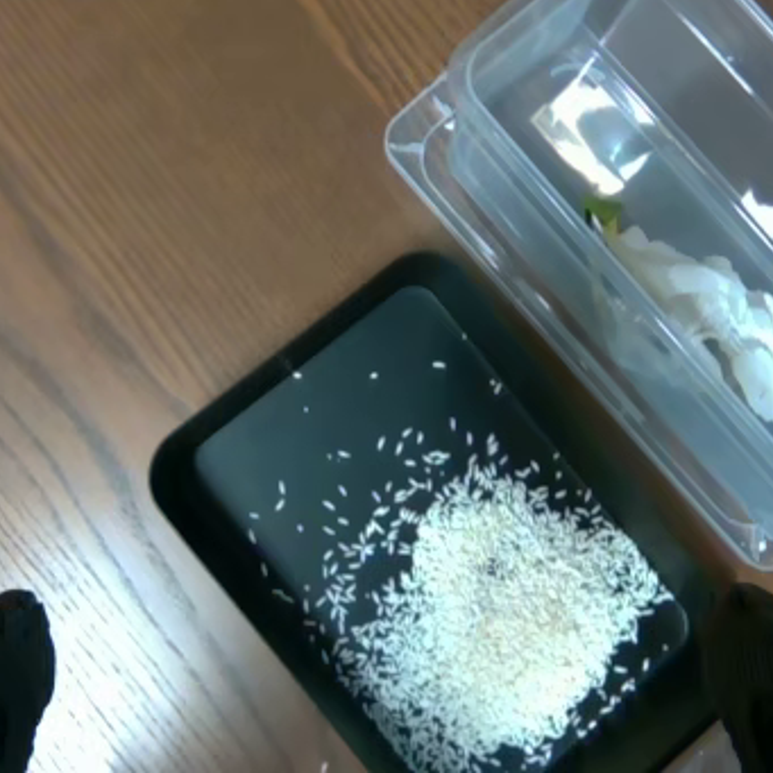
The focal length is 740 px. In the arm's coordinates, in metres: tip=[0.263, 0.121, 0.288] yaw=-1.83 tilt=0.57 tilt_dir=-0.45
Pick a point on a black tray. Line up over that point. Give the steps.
Black tray: at (409, 361)
Spot straight below the gripper: (301, 489)
Offset right in the image ~ 0.056 m
Offset up in the image ~ 0.069 m
Image right, in the arm's axes = (cos(yaw), sin(yaw)) = (cos(-1.83), sin(-1.83)) = (-0.256, -0.967)
Image up, in the arm's axes = (-sin(yaw), cos(yaw)) = (0.967, -0.256)
Move = offset right * image right + offset up * image up = 0.056 * (-0.256, -0.967) + 0.069 * (0.967, -0.256) = (0.052, -0.072) m
Goal = tip + move = (0.263, 0.121) + (0.052, -0.072) = (0.315, 0.049) m
Distance to move = sqrt(0.052**2 + (-0.072)**2) = 0.089 m
Lined up to begin with (within 0.02 m)? 0.089 >= 0.02, so no
